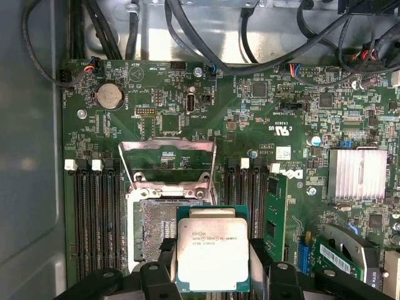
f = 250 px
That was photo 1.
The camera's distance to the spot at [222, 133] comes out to 21.0 cm.
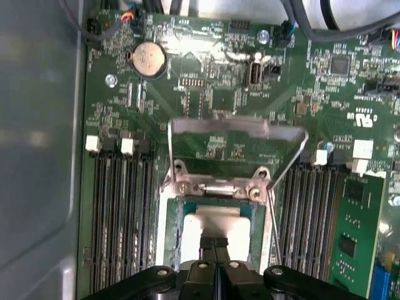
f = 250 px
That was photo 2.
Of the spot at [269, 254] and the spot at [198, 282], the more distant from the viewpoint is the spot at [269, 254].
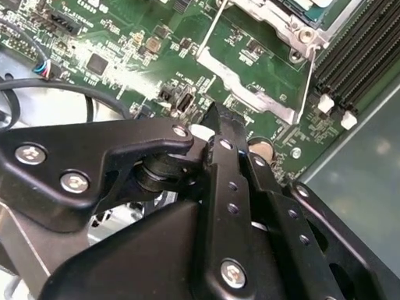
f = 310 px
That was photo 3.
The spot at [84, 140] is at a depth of 8.4 cm.
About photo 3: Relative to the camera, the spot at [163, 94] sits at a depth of 20.1 cm.
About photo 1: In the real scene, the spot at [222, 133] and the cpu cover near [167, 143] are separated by 4.7 cm, point to point.
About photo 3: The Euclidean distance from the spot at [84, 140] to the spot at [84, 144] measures 0.2 cm.
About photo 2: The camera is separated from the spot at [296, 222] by 16.5 cm.
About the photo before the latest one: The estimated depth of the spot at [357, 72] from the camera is 16.2 cm.
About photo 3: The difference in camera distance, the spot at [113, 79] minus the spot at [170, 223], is 12.2 cm.
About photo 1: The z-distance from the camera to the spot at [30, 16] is 16.3 cm.
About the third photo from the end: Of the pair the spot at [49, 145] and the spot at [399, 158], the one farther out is the spot at [399, 158].
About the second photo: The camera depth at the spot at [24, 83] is 10.7 cm.
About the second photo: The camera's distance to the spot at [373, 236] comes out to 13.5 cm.
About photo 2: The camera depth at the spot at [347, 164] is 15.3 cm.
